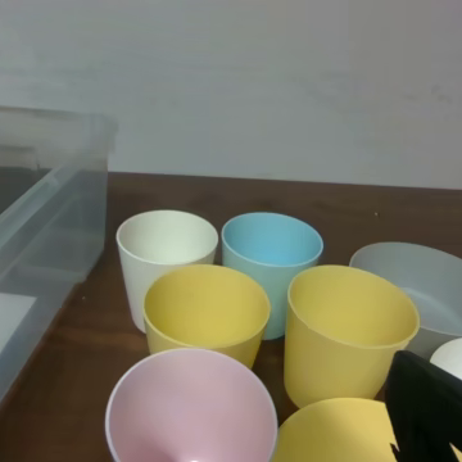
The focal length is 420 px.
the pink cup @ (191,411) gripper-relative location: 1 cm right; 12 cm down; 10 cm forward
